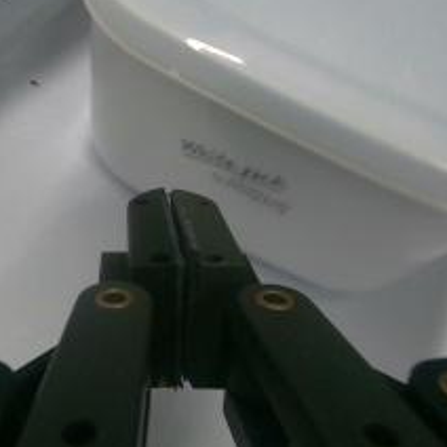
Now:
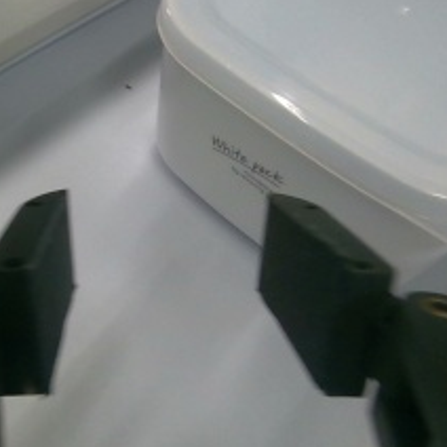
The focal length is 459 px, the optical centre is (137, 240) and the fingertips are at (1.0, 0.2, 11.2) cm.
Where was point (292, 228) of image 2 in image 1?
[235, 326]
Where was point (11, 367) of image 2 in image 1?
out of view
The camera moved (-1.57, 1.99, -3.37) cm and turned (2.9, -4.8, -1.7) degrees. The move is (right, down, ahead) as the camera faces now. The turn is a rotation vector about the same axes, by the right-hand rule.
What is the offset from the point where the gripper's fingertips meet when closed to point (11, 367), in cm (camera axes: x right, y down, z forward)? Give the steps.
Same point in image 1: out of view, so can't triangulate
Estimated depth ≈ 8.3 cm
Right of the camera = (x - centre x) * depth / focal length = (11 - 137) * 8.3 / 459 = -2.3 cm
Down from the camera = (y - centre y) * depth / focal length = (367 - 240) * 8.3 / 459 = 2.3 cm
Offset = (right, down, depth) - fingertips = (-2.3, 2.3, 8.3) - (1.0, 0.2, 11.2) = (-3.3, 2.1, -2.9) cm
Between the fingers? maybe
